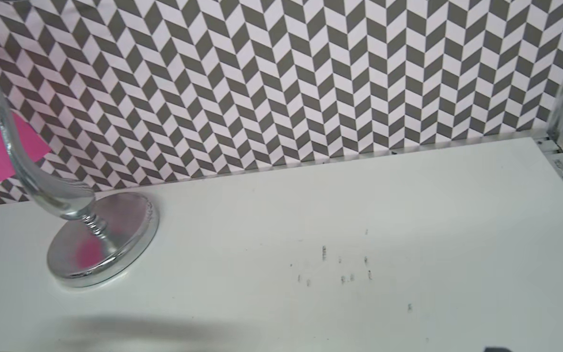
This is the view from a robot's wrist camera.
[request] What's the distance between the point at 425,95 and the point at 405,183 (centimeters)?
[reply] 12.0 centimeters
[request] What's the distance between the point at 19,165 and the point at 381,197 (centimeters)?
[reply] 44.4 centimeters
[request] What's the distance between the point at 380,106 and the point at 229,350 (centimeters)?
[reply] 35.6 centimeters
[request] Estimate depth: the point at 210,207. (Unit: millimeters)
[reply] 486 millimeters
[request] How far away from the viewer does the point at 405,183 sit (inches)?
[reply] 17.6 inches
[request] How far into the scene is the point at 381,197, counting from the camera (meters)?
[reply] 0.437 meters
